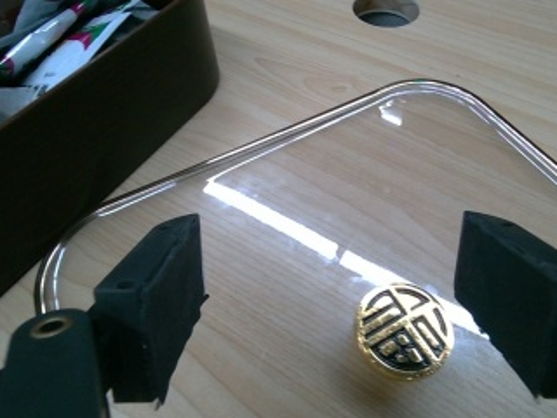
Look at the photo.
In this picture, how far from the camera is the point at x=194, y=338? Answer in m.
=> 0.159 meters
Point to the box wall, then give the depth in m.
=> x=60, y=166, 0.169 meters
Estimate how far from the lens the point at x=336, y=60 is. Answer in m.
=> 0.251 meters
